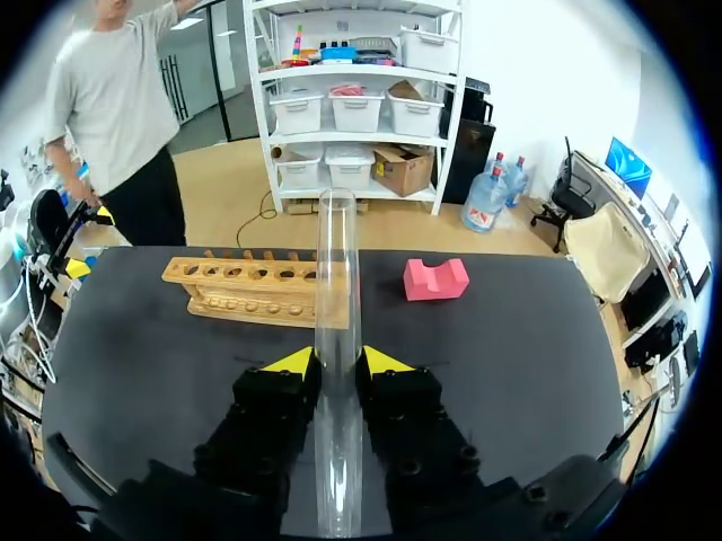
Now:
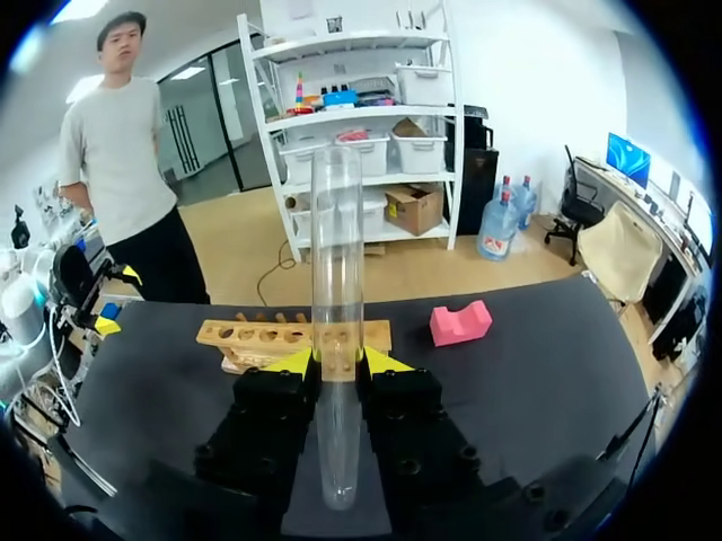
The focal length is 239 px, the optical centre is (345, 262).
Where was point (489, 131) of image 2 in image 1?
[488, 106]
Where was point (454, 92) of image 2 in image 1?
[458, 63]
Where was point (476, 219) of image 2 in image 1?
[464, 189]
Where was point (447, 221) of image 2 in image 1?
[434, 186]
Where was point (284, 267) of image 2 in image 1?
[265, 217]
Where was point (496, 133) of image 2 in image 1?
[496, 110]
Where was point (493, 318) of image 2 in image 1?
[470, 279]
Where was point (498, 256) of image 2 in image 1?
[481, 228]
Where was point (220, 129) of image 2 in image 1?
[212, 79]
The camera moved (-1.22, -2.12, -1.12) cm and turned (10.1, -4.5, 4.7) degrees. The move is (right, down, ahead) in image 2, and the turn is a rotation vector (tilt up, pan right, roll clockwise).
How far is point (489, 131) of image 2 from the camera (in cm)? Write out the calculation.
Match in image 1: (488, 106)
Lens distortion: too large to triangulate
Depth by eye ≈ 131.2 cm
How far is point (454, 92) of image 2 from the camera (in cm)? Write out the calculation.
Match in image 1: (458, 63)
Lens distortion: too large to triangulate
Depth by eye ≈ 96.4 cm
